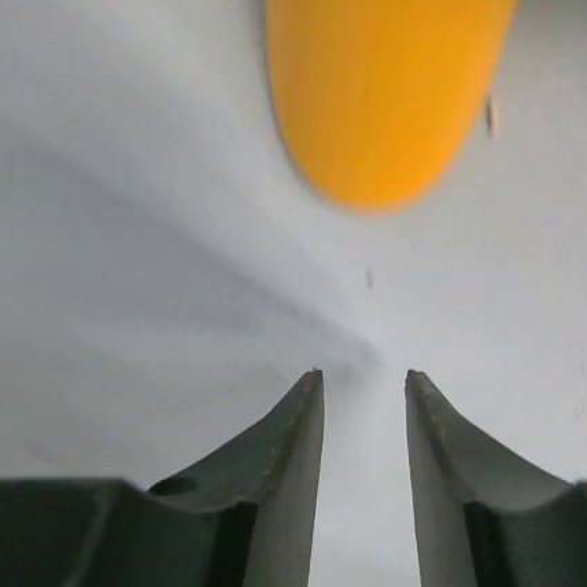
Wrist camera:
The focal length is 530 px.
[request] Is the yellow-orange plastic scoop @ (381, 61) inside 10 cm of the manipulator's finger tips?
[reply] yes
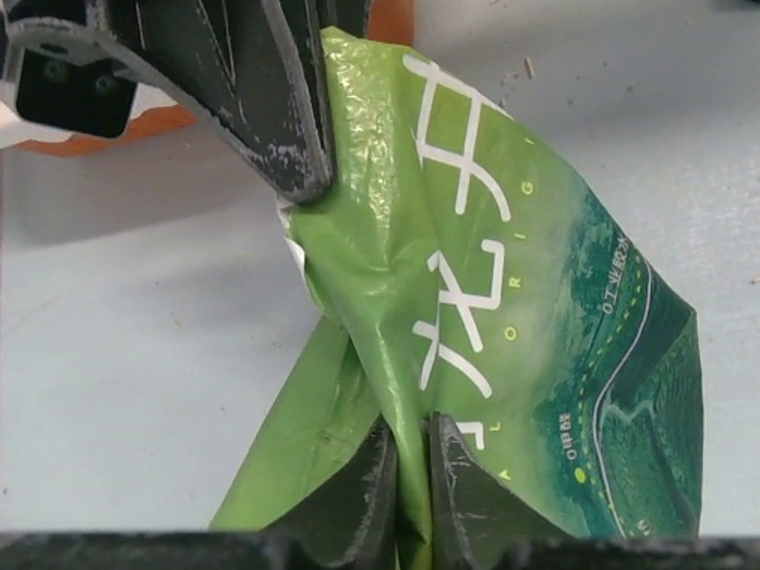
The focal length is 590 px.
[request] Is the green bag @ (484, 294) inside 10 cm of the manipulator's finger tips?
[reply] yes
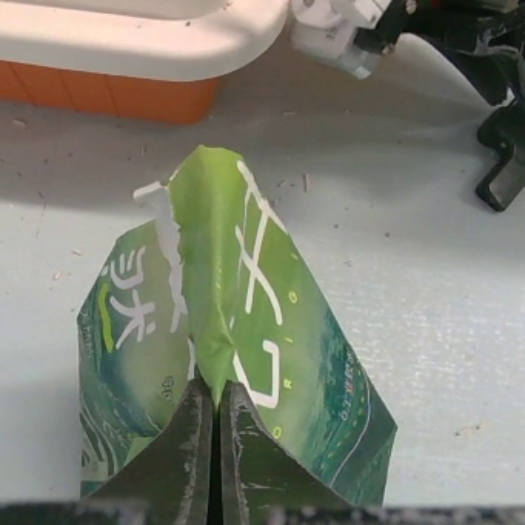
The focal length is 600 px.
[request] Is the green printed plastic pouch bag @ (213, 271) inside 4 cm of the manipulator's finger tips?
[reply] yes
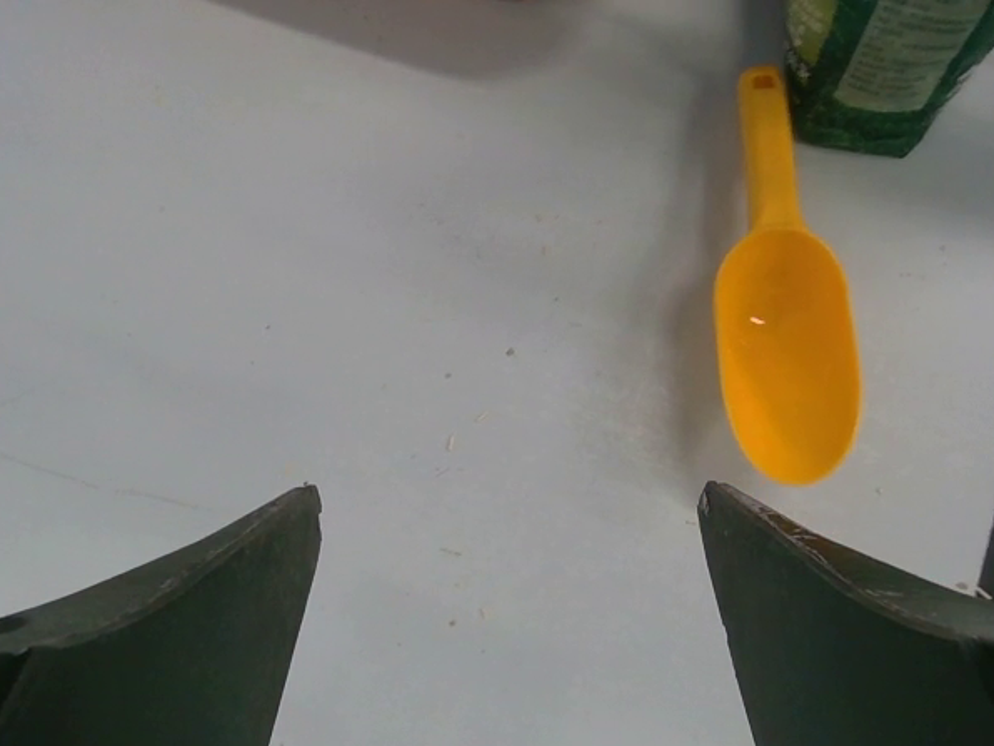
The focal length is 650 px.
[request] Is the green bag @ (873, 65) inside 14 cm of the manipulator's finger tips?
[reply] no
